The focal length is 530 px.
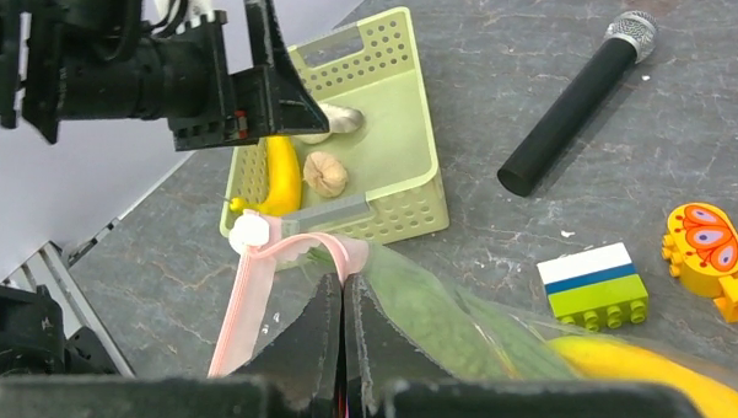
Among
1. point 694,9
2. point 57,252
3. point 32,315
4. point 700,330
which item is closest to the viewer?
point 700,330

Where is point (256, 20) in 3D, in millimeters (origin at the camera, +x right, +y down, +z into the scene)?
(-81, -134, 379)

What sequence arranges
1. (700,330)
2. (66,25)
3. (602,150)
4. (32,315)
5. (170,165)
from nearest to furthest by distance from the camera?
(66,25), (700,330), (32,315), (602,150), (170,165)

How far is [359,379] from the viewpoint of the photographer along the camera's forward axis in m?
0.08

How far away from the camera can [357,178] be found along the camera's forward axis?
0.59 metres

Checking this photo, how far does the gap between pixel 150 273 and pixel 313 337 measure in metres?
0.58

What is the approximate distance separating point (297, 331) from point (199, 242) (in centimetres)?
55.0

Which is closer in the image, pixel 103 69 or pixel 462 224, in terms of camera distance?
pixel 103 69

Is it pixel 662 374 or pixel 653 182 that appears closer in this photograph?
pixel 662 374

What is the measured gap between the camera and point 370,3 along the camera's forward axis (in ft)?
2.74

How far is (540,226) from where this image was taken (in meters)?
0.47

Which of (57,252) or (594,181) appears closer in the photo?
(594,181)

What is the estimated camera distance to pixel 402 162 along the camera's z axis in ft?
1.90

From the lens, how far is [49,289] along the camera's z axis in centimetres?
65.7

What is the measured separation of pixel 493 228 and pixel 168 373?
343 mm

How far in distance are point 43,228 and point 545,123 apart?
662 mm

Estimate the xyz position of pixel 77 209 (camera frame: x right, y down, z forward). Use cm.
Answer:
(-41.5, 0.1, 73.9)

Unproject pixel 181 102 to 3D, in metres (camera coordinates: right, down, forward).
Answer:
(-0.133, -0.075, 0.373)

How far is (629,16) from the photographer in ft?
1.75

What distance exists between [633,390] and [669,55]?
61.1 centimetres

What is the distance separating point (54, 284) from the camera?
0.66 metres

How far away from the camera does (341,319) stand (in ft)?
0.36

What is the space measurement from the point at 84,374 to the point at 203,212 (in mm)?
235
